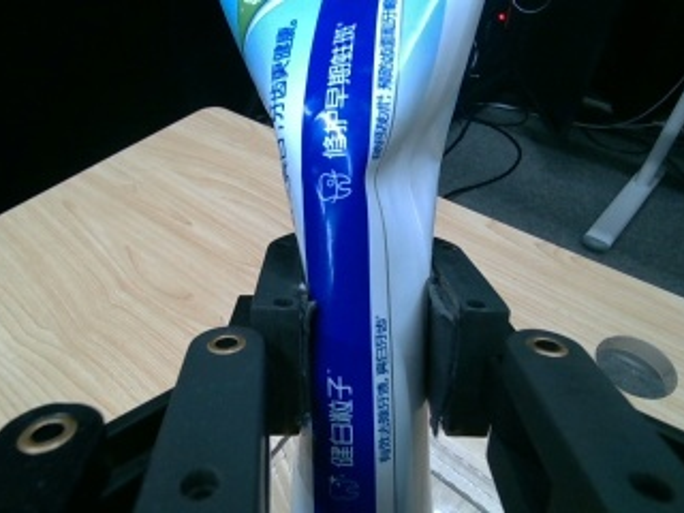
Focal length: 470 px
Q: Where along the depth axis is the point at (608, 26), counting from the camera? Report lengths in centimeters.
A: Its depth is about 123.3 cm.
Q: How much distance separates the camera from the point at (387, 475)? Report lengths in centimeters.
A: Looks like 8.2 cm.
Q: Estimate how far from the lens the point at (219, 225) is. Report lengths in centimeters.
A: Roughly 44.0 cm from the viewpoint.
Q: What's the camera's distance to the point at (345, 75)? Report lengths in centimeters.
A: Its depth is about 8.0 cm.
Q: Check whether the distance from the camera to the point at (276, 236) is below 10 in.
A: nope
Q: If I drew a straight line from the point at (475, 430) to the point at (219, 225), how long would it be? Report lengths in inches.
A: 15.3 in or so.
